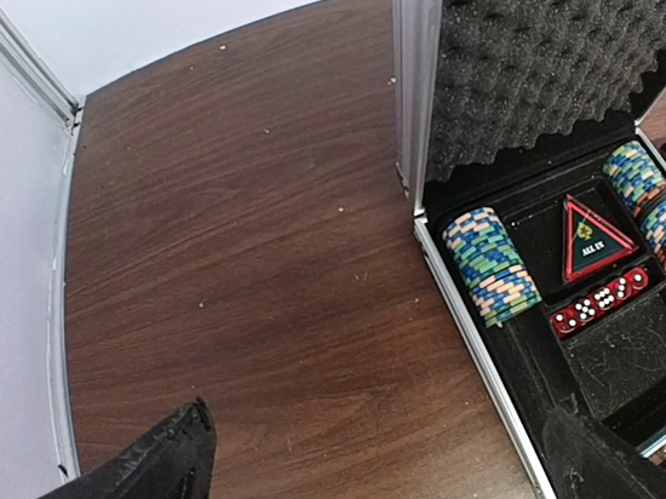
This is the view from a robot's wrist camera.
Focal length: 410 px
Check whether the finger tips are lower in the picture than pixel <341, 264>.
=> Yes.
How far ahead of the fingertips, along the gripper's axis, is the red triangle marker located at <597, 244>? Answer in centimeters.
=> 17.3 centimeters forward.
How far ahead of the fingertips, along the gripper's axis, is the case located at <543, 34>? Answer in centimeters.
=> 11.7 centimeters forward.
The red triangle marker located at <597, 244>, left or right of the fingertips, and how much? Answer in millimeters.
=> Just about 156 millimeters to the right.
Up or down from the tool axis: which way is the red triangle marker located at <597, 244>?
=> The gripper should go down.
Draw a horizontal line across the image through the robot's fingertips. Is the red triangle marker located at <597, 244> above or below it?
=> In the image, the red triangle marker located at <597, 244> is above the robot's fingertips.
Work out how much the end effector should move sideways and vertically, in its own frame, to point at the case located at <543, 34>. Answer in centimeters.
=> Move 7.2 centimeters to the right and 9.6 centimeters up.
